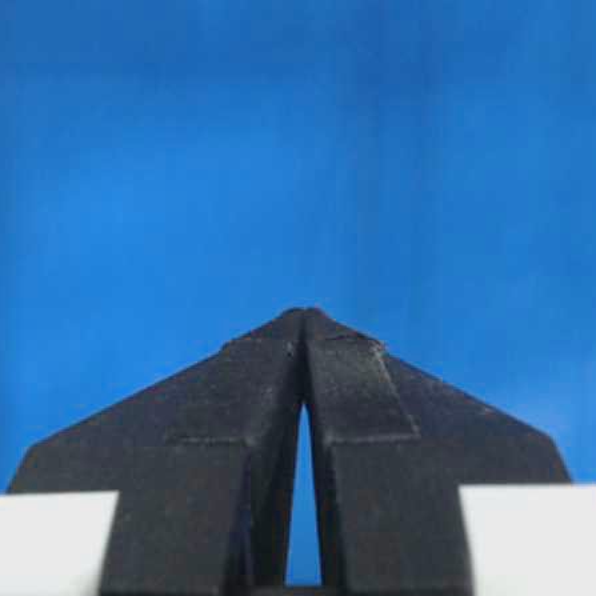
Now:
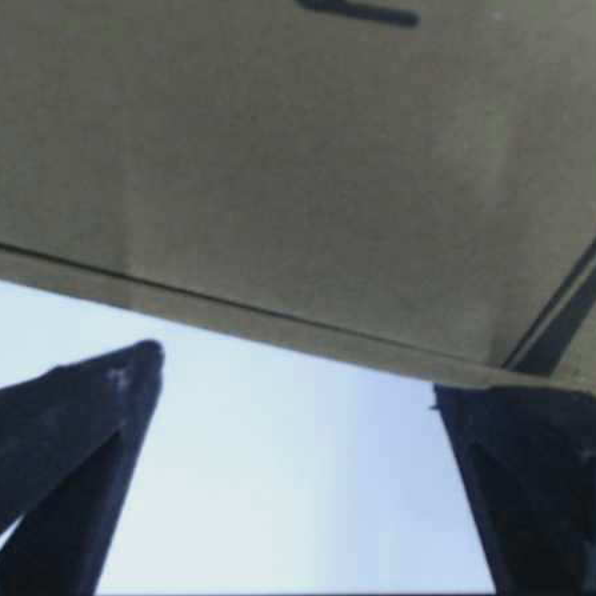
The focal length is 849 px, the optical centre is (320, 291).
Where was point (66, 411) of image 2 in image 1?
on the gripper
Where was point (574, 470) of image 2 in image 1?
on the gripper
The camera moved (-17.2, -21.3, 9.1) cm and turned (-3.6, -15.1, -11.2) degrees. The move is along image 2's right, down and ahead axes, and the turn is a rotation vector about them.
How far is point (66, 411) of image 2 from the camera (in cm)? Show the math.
In image 1: it moves with the camera, so can't triangulate
Estimated depth: about 11.1 cm
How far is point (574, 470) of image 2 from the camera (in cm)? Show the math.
In image 1: it moves with the camera, so can't triangulate
Estimated depth: about 9.5 cm
